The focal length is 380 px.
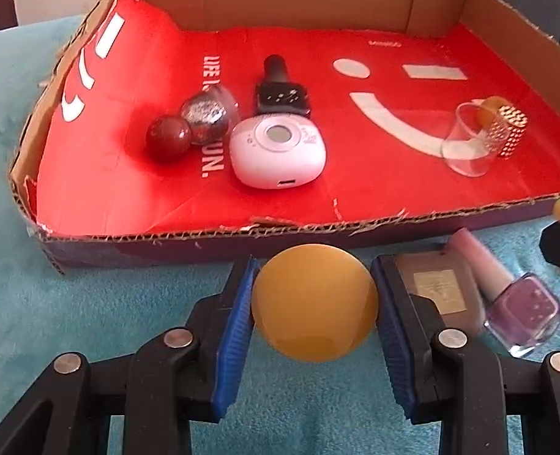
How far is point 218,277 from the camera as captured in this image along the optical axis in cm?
17.7

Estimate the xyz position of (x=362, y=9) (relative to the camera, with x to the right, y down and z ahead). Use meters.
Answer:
(0.080, -0.216, 0.326)

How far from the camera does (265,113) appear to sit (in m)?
0.221

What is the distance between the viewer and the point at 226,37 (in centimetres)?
31.7

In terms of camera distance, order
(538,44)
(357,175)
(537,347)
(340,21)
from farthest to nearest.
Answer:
(340,21) → (538,44) → (357,175) → (537,347)

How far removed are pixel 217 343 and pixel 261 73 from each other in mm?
244

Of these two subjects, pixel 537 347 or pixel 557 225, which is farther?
pixel 537 347

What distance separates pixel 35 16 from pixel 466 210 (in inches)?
64.65

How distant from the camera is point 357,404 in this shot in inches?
5.68

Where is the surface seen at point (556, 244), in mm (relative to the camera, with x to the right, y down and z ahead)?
(116, 12, 130)

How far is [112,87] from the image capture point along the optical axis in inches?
8.56

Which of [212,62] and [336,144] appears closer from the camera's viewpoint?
[336,144]

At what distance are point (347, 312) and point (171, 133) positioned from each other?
0.144 m

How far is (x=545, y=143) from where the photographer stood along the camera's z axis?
0.813 ft

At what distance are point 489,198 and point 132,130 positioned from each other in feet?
0.748

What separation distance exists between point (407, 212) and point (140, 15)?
0.269 meters

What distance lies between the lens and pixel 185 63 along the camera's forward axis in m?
0.284

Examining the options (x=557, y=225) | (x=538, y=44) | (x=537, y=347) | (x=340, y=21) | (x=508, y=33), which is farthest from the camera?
(x=340, y=21)

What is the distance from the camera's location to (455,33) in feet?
1.139

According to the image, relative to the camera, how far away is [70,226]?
0.503 feet

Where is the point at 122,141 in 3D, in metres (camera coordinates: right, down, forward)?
(-0.093, -0.047, 0.203)

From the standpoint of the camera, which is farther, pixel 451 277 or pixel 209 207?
pixel 209 207

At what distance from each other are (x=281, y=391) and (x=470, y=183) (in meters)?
0.174
